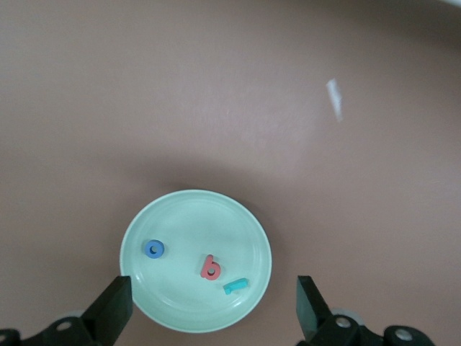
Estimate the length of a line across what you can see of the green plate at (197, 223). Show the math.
True size: about 19.7 cm
Opposite edges: (168, 194), (225, 327)
Size in pixels = sqrt((225 - 168)^2 + (327 - 194)^2) = 145 px
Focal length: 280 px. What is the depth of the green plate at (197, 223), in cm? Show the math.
Depth = focal length * true size / size in pixels = 280 * 19.7 / 145 = 38.0 cm
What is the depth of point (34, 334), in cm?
40.0
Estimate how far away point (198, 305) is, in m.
0.395
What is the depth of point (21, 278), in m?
0.390
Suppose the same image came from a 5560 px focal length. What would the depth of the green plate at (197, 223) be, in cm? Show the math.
Depth = focal length * true size / size in pixels = 5560 * 19.7 / 145 = 755.4 cm
